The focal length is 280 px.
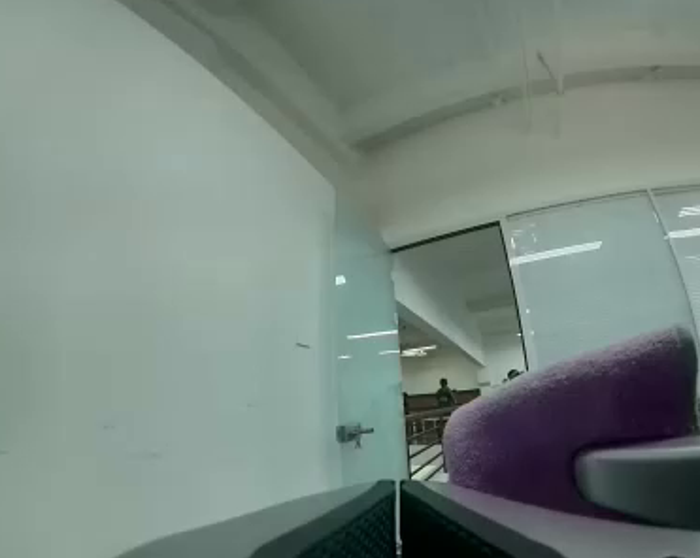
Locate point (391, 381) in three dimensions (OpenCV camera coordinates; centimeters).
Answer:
(27.1, 68.7, 179.7)

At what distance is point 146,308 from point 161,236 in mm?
240

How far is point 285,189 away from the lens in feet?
5.042

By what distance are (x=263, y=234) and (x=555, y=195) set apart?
2143 mm

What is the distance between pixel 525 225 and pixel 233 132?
202.7 cm

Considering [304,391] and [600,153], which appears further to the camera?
[600,153]

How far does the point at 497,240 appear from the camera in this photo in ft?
7.405

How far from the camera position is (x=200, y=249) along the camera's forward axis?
0.986 metres

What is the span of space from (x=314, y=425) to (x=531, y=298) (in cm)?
168.9

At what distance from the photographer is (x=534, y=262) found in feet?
6.119

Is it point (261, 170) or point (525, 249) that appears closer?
point (261, 170)

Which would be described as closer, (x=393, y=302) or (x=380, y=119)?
(x=393, y=302)

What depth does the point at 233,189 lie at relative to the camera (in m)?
1.201

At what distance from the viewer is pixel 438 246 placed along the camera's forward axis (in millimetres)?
2515

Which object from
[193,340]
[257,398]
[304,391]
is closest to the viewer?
[193,340]

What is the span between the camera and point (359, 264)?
6.477 ft

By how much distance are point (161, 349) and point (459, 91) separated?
2.961 m

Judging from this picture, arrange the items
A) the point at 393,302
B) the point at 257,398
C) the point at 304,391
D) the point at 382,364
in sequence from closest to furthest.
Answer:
1. the point at 257,398
2. the point at 304,391
3. the point at 382,364
4. the point at 393,302

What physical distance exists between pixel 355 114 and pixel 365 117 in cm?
9.7

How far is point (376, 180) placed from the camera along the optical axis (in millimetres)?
2907

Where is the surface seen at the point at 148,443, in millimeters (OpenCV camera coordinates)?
(-562, 405, 611)

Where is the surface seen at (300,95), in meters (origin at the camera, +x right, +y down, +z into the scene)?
(-0.416, -1.478, 2.199)

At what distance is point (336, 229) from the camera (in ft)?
6.142
